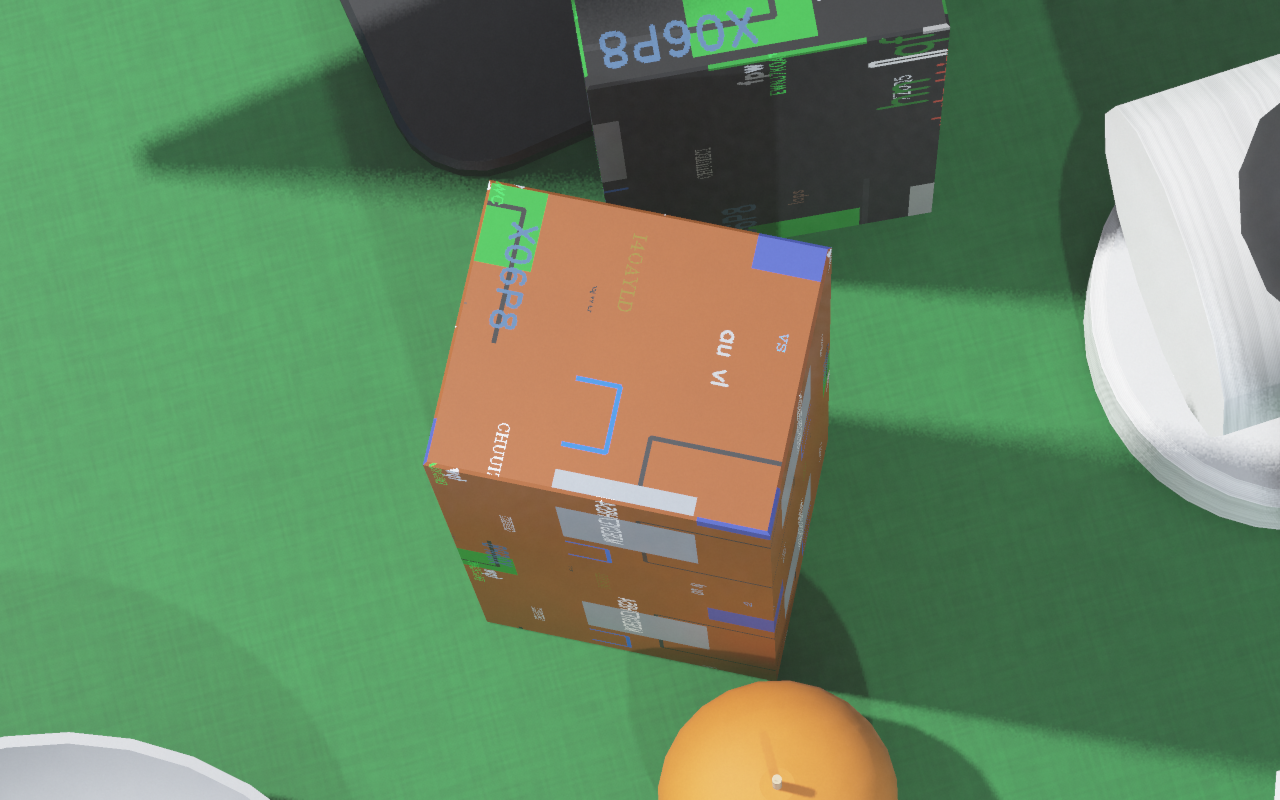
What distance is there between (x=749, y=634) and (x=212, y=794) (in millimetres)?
148

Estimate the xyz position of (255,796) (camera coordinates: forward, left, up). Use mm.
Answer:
(1087, 100, -103)

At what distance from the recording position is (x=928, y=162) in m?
1.12

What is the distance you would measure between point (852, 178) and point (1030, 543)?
4.46 inches

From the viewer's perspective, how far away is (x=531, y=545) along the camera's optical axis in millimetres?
1024

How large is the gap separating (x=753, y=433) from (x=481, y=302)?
2.76 inches

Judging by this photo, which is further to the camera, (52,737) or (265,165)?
(265,165)

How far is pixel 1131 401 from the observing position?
1121 mm

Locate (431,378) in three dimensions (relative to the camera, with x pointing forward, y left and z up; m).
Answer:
(1.165, 0.058, 0.006)

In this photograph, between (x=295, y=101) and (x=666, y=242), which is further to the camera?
(x=295, y=101)

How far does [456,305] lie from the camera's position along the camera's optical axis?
116.9cm

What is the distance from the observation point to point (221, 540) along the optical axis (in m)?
1.16

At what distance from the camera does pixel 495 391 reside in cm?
95.9

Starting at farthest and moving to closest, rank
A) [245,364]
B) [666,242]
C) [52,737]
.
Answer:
[245,364]
[52,737]
[666,242]

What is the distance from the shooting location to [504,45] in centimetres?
117.6

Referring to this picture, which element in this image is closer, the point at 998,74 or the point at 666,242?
the point at 666,242

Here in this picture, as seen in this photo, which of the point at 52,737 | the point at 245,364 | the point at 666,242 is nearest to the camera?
the point at 666,242

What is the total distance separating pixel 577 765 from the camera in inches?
44.78

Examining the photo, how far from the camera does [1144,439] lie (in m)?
1.12

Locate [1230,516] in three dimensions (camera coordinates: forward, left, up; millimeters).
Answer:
(1139, -161, -32)

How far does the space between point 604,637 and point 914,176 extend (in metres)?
0.15

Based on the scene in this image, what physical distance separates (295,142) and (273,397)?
0.244 feet

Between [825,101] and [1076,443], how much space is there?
0.15m
